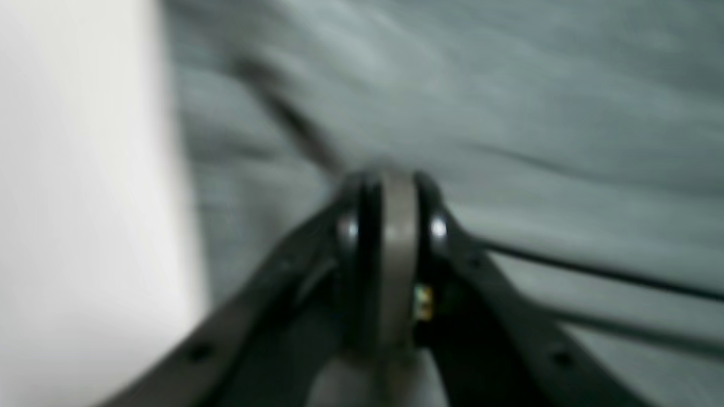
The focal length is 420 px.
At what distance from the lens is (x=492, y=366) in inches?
2.79

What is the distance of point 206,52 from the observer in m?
0.134

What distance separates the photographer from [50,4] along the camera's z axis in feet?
0.409

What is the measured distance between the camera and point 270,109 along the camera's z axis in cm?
13.7

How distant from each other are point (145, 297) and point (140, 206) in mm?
30

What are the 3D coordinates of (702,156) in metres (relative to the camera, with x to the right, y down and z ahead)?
(0.113, -0.016, 0.133)

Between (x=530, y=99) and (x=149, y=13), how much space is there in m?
0.122

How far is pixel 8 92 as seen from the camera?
0.129 meters

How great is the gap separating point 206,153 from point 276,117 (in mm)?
26

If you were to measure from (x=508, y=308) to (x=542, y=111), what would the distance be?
0.087 meters

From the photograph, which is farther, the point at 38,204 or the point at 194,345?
the point at 38,204

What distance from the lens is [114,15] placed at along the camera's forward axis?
0.126 meters

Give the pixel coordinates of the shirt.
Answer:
(516, 108)

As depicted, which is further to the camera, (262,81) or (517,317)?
(262,81)

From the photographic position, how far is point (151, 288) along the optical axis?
13.4cm

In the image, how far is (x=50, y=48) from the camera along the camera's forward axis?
0.127 m

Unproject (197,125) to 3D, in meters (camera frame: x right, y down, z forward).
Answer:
(-0.052, -0.025, 0.136)

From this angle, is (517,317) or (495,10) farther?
(495,10)
